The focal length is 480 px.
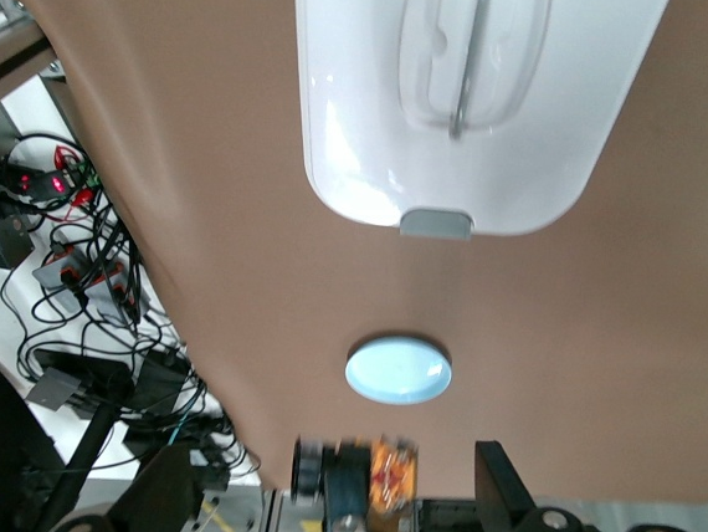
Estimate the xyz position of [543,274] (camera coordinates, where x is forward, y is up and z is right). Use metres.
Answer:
(0.671, -0.012, 0.267)

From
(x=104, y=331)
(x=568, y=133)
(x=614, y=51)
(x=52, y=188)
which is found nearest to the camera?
(x=614, y=51)

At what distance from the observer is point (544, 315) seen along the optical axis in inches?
28.62

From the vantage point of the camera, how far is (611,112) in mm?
351

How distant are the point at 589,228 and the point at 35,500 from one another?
1.017 m

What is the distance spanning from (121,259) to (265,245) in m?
0.227

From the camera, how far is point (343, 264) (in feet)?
2.266

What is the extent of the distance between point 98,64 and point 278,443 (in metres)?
0.860

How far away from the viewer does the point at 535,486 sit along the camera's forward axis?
1160mm

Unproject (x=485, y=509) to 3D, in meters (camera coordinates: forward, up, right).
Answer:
(0.133, -0.069, 0.037)

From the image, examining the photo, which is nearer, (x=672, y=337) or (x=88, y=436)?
(x=672, y=337)

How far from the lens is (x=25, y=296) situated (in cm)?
82.6

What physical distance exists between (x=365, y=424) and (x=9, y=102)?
80.8 cm

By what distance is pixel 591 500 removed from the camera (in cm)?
119.4

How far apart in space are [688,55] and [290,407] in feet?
2.799

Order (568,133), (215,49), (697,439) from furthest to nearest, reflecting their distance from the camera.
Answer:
(697,439), (215,49), (568,133)

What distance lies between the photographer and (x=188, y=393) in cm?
96.2

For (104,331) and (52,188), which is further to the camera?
(104,331)

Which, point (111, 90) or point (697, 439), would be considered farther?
point (697, 439)

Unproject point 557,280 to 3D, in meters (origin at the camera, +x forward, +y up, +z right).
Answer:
(0.676, -0.021, 0.289)

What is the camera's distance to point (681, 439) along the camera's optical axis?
94.6 centimetres

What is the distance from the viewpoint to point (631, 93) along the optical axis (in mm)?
489

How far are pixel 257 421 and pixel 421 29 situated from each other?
2.965ft
